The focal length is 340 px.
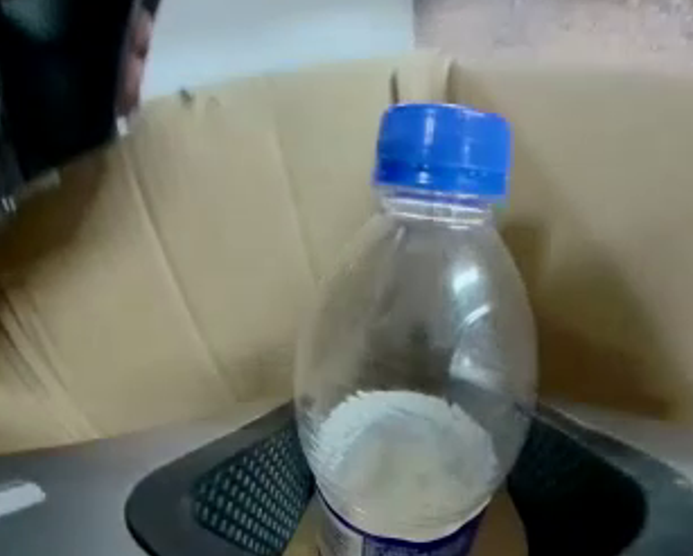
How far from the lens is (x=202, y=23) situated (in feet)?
13.956

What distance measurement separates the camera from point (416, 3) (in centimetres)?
451.8

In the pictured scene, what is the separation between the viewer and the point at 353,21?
4.637m

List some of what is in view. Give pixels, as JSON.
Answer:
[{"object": "bottle", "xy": [409, 430]}]

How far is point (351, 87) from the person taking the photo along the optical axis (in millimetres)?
154

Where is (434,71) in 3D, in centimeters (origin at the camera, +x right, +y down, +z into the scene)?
(4.3, -10.7, 15.2)

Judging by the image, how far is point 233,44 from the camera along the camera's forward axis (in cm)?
453.3

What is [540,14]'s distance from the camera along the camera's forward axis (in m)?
2.371

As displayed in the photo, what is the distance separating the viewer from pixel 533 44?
8.572ft

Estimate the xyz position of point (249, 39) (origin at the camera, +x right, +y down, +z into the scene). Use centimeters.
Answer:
(-164.5, -361.7, 454.9)

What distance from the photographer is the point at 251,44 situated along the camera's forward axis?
4.589 metres
